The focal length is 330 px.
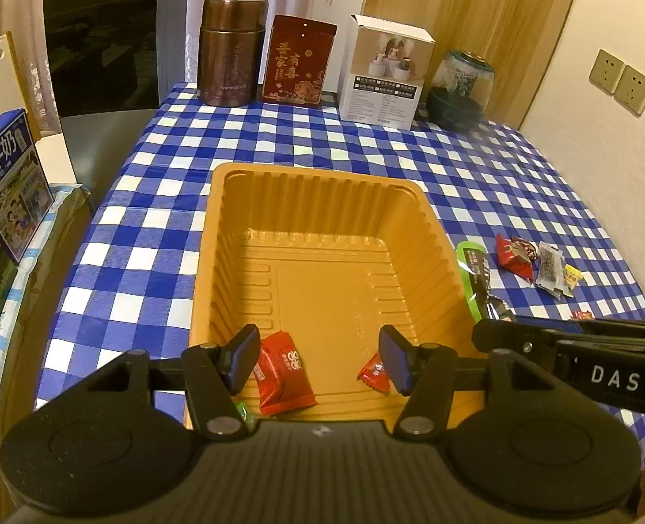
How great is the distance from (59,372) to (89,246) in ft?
0.452

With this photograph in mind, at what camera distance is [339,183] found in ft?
1.058

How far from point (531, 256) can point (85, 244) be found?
54.4cm

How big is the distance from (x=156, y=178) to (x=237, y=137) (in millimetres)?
147

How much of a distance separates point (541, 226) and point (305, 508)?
56.0 cm

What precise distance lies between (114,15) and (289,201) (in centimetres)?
63.8

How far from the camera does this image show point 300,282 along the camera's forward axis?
1.011 ft

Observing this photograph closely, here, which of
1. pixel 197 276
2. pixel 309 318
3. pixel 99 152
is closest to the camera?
pixel 197 276

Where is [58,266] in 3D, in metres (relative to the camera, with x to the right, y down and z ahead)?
(-0.673, 0.017, 0.645)

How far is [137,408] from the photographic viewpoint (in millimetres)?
60

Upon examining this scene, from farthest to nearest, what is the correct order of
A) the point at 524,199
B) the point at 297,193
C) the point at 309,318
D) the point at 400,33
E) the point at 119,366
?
the point at 524,199
the point at 400,33
the point at 297,193
the point at 309,318
the point at 119,366

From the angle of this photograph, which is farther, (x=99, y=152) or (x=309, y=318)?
(x=99, y=152)

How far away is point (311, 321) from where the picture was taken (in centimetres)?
28.4

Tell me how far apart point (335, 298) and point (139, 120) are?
2.293 ft

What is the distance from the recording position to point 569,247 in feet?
1.437

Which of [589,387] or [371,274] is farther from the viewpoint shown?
[371,274]

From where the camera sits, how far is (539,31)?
0.512 meters

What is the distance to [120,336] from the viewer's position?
0.231 m

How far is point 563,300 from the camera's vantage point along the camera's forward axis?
35.4 centimetres

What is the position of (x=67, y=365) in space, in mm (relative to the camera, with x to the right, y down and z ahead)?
(-208, 87, 201)

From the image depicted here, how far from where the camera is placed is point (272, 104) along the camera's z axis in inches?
21.37

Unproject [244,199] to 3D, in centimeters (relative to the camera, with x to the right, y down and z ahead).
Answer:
(-7.6, -6.1, 31.1)

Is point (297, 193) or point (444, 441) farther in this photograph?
point (297, 193)
